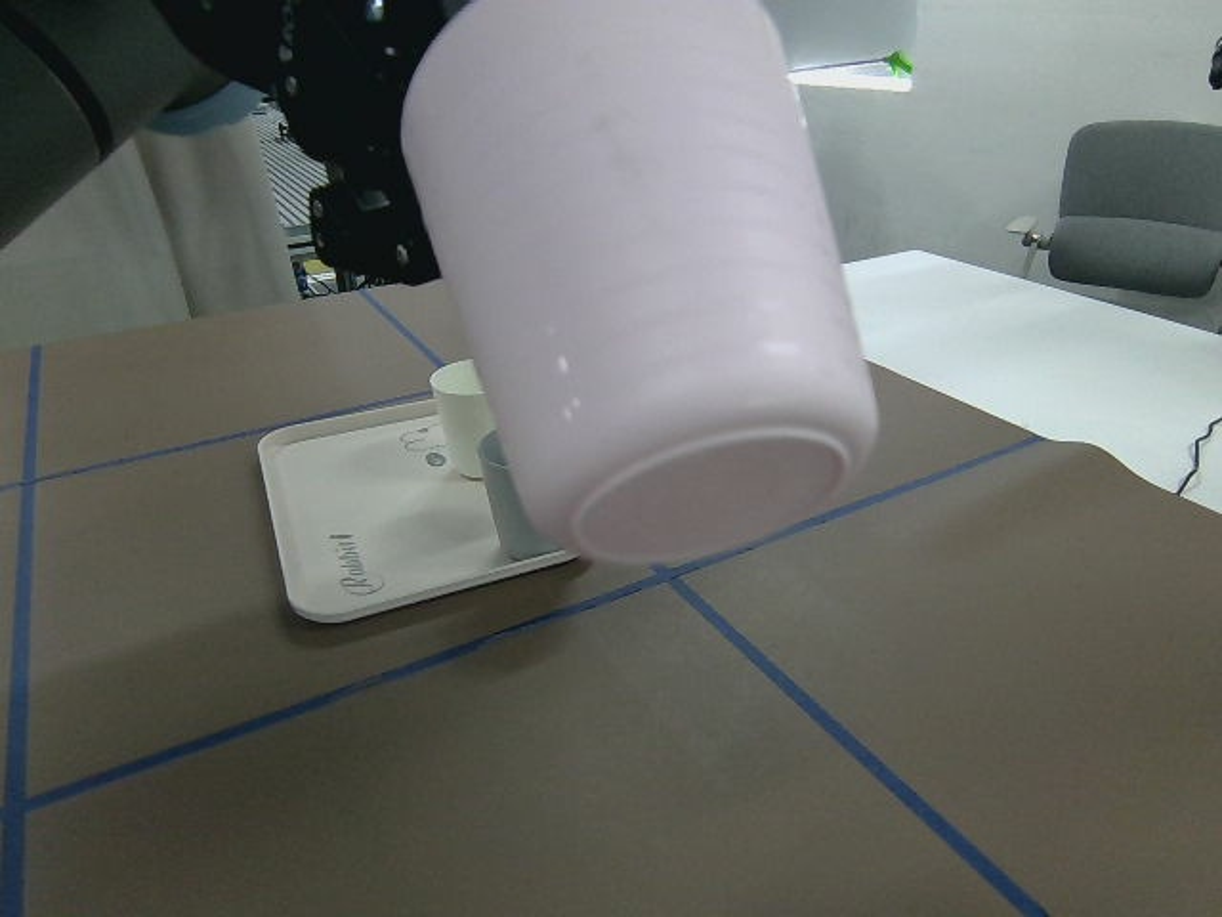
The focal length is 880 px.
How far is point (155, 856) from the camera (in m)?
0.424
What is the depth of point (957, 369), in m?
1.197
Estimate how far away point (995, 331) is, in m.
1.319
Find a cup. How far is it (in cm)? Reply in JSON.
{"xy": [608, 153], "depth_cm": 15.8}
